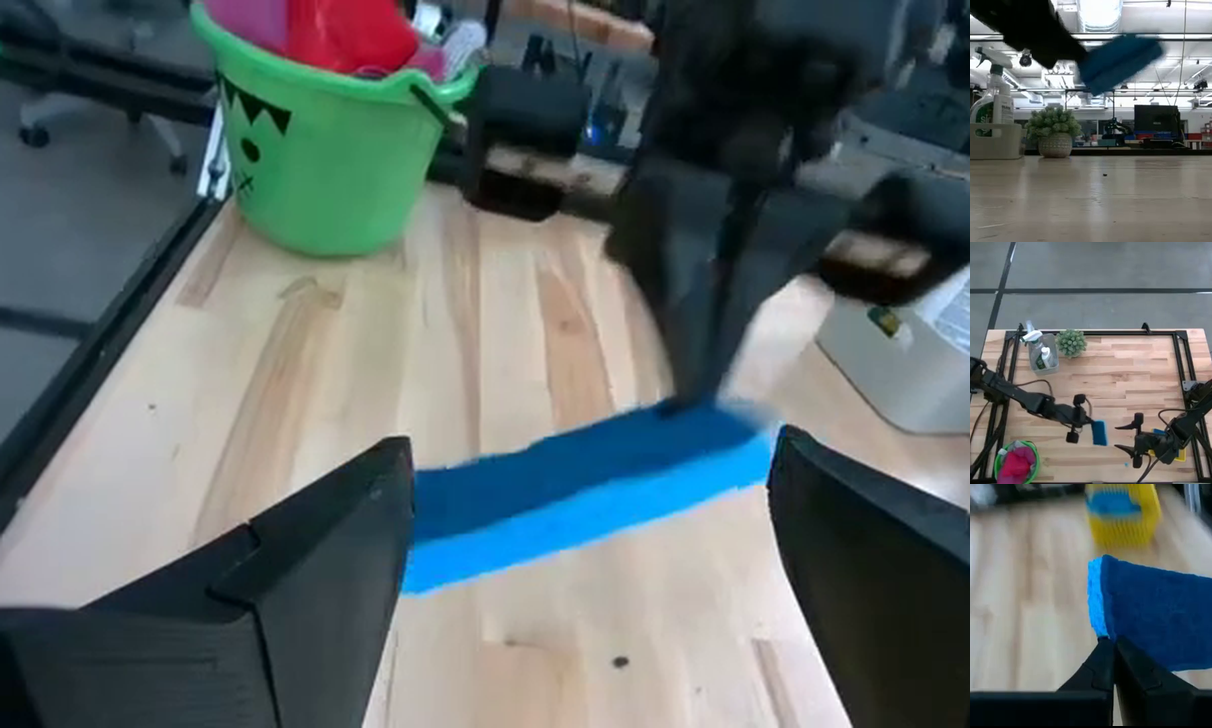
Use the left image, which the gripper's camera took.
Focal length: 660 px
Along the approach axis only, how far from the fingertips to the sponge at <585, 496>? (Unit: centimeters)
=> 6.1 cm
